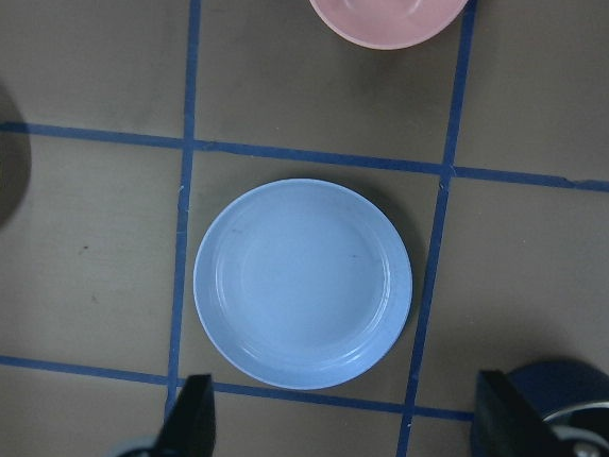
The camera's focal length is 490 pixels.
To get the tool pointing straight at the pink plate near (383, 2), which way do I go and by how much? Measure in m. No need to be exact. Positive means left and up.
(-0.05, 0.21)

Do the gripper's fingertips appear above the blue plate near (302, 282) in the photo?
no

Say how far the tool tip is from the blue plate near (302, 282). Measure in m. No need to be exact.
0.32

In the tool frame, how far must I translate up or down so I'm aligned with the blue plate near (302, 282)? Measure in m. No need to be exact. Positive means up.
-0.04

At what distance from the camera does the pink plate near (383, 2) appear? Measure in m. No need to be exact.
0.42

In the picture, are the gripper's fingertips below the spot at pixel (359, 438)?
no

